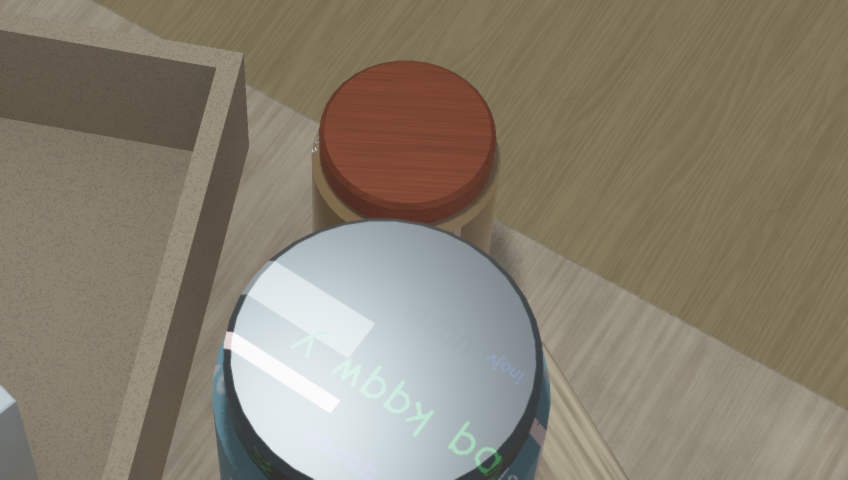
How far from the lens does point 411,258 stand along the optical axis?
0.534 meters

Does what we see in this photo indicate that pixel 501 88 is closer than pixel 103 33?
No

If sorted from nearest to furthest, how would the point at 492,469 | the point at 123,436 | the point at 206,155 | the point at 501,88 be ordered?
the point at 492,469 < the point at 123,436 < the point at 206,155 < the point at 501,88

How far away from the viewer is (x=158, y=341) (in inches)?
33.54

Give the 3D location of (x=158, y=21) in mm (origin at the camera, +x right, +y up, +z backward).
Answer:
(-221, 182, -1800)

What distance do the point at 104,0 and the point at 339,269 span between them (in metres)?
1.316

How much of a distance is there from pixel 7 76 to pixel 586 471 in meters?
0.402

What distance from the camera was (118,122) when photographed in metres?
0.970

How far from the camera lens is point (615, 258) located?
1705 millimetres

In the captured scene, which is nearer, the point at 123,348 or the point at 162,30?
the point at 123,348

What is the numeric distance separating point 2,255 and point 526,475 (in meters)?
0.473

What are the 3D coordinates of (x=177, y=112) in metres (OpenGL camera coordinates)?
(-0.109, 0.056, -0.954)

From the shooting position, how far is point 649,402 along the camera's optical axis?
93.0 cm

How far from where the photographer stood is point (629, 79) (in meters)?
1.790

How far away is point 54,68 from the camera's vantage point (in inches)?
37.04

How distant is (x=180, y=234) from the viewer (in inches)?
34.50

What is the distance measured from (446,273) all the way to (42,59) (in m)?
0.447

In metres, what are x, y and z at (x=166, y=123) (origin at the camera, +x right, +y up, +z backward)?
(-0.115, 0.052, -0.963)

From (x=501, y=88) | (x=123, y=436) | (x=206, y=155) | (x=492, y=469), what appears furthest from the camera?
(x=501, y=88)

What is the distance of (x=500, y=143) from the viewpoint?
1754 millimetres

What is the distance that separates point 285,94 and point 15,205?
0.816m

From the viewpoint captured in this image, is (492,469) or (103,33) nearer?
(492,469)

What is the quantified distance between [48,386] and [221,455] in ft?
1.297
